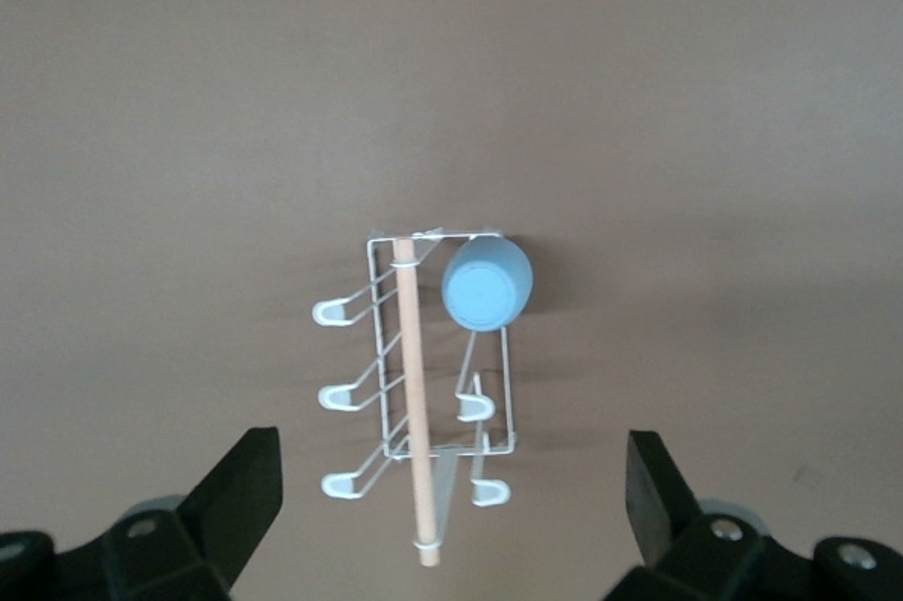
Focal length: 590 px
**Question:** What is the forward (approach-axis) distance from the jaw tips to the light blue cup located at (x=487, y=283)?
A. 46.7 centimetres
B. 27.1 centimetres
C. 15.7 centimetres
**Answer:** B.

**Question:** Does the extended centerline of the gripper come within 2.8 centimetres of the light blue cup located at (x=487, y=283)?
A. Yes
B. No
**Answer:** A.

